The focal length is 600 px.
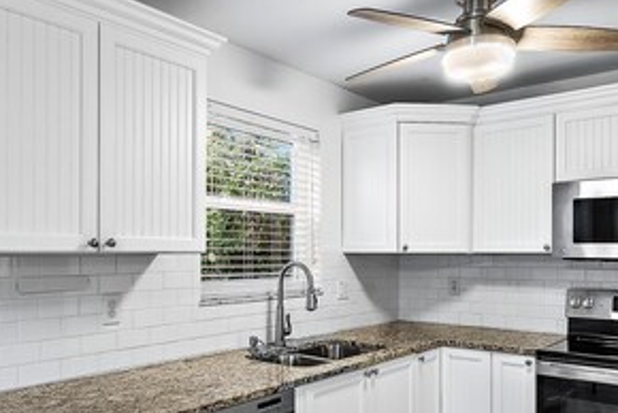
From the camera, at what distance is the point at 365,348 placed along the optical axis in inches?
128

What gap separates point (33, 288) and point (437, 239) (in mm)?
2368

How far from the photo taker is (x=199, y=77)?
8.41 feet

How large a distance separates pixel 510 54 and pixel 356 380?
1.53 metres

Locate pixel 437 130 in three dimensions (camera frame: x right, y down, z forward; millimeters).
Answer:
(790, -450, 3793)

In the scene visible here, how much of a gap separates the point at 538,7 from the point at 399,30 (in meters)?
0.92

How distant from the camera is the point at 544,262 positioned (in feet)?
12.4

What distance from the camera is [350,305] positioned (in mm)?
3936

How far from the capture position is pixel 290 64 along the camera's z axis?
3.62 metres

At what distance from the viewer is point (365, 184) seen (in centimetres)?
387

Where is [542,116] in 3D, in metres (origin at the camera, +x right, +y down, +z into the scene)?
(1.34, -0.51, 3.57)

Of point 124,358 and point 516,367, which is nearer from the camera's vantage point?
point 124,358

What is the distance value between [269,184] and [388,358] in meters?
1.21

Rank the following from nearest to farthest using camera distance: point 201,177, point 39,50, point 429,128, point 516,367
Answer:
point 39,50
point 201,177
point 516,367
point 429,128

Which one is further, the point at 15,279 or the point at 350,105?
the point at 350,105

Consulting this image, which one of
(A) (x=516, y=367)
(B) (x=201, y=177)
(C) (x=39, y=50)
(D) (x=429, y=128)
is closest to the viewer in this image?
(C) (x=39, y=50)

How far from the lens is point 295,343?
3275mm

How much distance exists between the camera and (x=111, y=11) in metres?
2.21

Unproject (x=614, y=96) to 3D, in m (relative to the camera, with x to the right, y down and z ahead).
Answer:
(1.63, -0.57, 3.33)

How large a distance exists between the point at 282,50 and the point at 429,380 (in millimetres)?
1993

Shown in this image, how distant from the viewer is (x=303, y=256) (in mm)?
3678

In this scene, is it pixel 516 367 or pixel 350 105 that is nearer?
pixel 516 367

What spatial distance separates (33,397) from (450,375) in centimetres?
225
